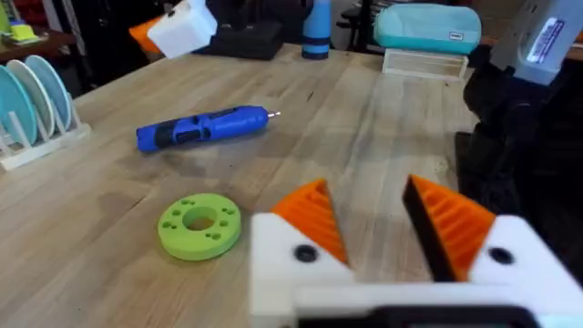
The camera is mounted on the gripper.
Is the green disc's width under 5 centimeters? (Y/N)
N

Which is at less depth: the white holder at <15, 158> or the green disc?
Closer: the green disc

